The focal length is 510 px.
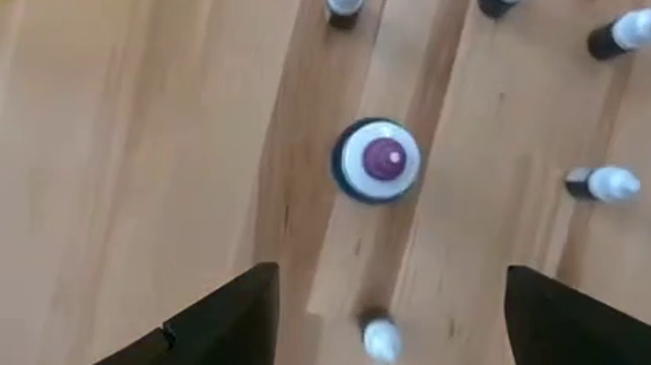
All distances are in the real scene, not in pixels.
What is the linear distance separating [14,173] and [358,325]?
19.6 cm

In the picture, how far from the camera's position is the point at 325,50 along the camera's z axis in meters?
0.272

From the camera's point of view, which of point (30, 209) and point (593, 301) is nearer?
point (593, 301)

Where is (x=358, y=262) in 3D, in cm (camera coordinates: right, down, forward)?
(1.8, 4.3, 27.3)

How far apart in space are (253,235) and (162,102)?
84 mm

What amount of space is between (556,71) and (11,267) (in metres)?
0.308

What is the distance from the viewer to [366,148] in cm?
17.6

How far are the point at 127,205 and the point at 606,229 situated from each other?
0.261m

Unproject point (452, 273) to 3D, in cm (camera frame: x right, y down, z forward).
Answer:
(7.0, 5.0, 27.4)

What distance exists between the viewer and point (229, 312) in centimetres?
8.2

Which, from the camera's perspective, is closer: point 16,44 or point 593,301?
point 593,301

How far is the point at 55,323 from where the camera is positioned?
0.270 meters

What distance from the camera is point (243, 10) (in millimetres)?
271

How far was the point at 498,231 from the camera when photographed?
0.274 metres

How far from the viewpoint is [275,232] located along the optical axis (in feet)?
0.892

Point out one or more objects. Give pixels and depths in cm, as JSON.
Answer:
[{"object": "purple-capped bottle", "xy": [375, 162], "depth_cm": 17.2}, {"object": "small whitish bottle", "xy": [383, 337], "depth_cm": 23.4}]

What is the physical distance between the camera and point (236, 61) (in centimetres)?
27.1
